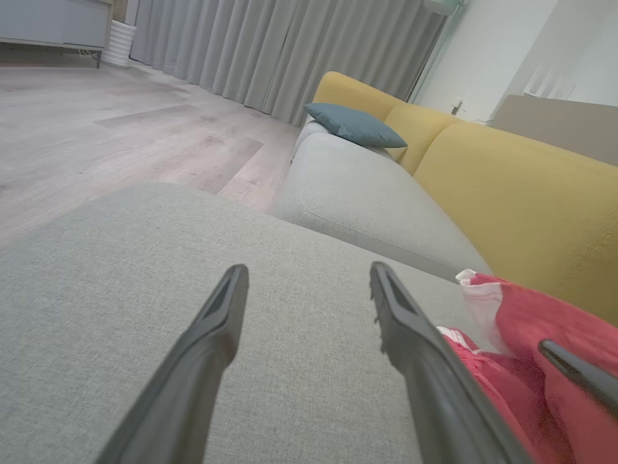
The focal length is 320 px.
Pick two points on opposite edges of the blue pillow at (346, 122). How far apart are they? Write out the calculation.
Actual span ≈ 65.4 cm
Endpoints: (304, 105), (406, 146)
Span in the image = √((406 - 304)² + (146 - 105)²) = 110 px
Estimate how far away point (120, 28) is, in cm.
262.3
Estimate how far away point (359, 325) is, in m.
0.323
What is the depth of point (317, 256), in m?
0.426
